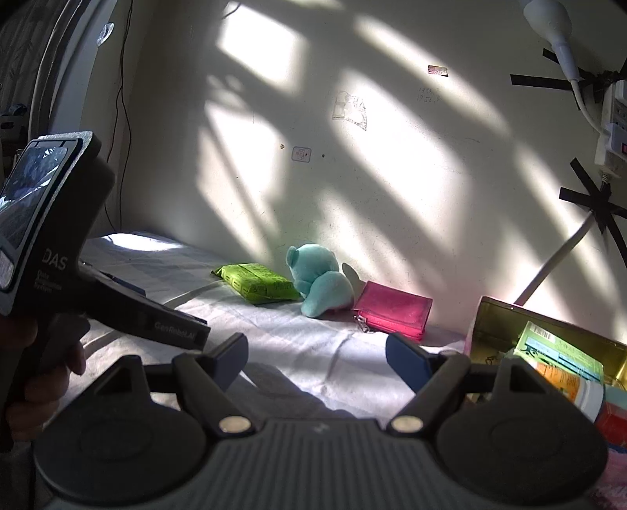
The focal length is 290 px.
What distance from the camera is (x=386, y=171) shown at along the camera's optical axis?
41.3cm

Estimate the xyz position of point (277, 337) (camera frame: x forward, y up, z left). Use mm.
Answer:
(311, -75, 48)

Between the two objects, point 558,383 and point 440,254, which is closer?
point 558,383

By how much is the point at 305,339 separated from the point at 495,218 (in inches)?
12.39

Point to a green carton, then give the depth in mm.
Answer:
[560,353], 229 mm

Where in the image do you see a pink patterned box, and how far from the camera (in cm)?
(490,326), 38.3 cm

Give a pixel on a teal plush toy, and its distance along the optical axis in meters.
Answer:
(319,281), 0.392 meters

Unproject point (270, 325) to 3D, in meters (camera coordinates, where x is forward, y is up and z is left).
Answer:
(0.337, -0.065, 0.060)

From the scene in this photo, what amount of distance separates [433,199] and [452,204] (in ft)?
0.096

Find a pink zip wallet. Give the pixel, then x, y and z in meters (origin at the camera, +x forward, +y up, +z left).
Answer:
[394,312], at (0.373, -0.056, -0.096)

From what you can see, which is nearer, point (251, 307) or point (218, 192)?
point (251, 307)

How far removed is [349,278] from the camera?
1.554ft

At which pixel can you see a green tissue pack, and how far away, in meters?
[259, 283], 0.399 meters

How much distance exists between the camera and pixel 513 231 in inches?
14.14

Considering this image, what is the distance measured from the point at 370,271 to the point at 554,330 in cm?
31.4

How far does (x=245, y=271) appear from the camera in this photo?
1.420ft

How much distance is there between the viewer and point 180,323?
0.153 meters

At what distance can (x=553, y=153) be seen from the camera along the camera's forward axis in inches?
11.98

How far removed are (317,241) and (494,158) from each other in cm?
31.2

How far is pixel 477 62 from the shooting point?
12.33 inches

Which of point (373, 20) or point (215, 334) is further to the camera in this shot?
point (373, 20)

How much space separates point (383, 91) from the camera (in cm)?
38.2
